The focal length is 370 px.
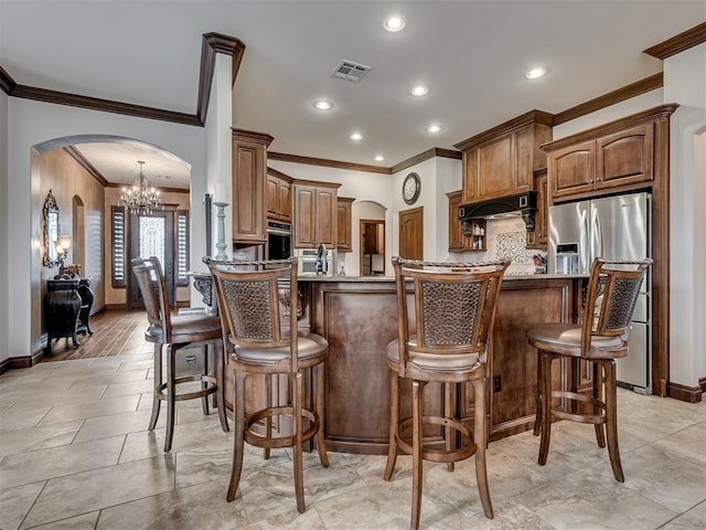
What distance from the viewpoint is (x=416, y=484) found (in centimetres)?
156

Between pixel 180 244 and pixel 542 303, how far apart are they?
8.88 metres

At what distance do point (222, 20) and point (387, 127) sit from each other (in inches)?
112

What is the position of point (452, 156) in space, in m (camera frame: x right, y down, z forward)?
(1.70, -1.85, 6.34)

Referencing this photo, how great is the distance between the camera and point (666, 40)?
3.17 metres

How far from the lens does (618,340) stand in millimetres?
1960

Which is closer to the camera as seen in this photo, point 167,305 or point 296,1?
point 167,305

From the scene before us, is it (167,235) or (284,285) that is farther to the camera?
(167,235)

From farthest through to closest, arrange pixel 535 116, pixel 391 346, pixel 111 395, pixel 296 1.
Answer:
pixel 535 116, pixel 111 395, pixel 296 1, pixel 391 346

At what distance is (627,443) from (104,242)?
983 cm

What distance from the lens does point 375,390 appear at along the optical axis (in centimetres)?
219

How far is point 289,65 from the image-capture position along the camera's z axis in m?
3.57

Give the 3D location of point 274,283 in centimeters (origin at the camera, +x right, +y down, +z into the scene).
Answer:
(-33, 8, 155)

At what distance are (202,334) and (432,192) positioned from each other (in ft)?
16.2

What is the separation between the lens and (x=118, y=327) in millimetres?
6434

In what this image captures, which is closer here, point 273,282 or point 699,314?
point 273,282

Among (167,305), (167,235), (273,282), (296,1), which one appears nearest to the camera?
(273,282)

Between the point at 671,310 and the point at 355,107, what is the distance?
3.82m

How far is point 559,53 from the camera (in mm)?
3391

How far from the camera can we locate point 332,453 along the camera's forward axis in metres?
2.20

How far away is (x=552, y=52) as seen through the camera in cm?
337

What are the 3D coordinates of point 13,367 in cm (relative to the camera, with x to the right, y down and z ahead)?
(-357, 107, 391)

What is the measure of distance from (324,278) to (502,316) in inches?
45.9
